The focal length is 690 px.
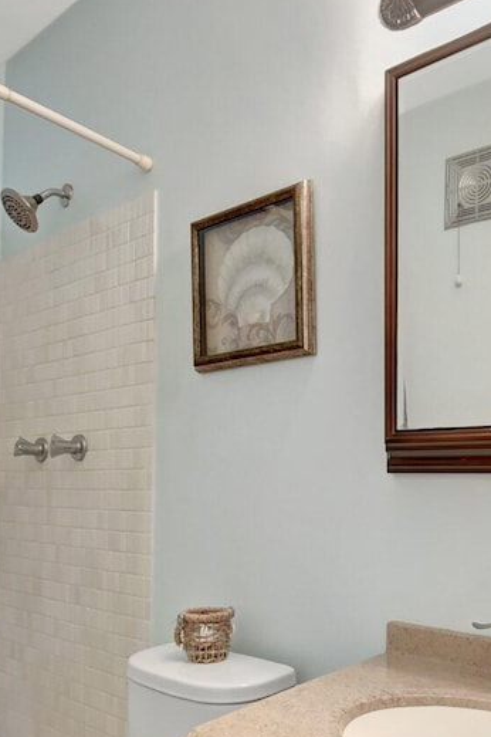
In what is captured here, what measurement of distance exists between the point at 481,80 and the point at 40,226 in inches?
66.3

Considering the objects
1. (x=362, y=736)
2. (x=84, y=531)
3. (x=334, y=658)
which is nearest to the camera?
(x=362, y=736)

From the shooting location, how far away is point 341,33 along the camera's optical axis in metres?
1.50

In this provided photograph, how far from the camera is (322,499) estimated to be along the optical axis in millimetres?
1428

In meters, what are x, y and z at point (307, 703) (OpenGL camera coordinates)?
(0.09, -0.49, -0.98)

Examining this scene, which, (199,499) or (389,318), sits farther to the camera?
(199,499)

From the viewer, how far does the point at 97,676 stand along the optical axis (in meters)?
2.00

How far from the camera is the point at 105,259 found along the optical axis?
215 cm

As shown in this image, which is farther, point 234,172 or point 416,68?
point 234,172

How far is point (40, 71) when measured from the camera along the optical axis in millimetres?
2555

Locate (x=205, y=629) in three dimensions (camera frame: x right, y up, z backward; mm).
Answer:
(-83, -553, -1432)

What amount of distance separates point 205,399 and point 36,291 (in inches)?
38.7

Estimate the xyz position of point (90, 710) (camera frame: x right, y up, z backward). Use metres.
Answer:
(-0.45, -1.01, -2.01)

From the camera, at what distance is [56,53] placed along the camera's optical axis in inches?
97.5

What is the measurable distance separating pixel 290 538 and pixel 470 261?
702 mm

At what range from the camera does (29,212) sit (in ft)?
7.06

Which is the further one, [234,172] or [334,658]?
[234,172]

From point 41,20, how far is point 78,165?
0.56 metres

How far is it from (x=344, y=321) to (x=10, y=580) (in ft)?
5.44

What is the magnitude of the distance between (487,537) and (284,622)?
1.78ft

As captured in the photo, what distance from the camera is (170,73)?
1.97 metres

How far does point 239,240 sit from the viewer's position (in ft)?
5.54

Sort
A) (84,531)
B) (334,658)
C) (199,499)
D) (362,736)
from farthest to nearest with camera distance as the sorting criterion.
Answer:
(84,531) → (199,499) → (334,658) → (362,736)
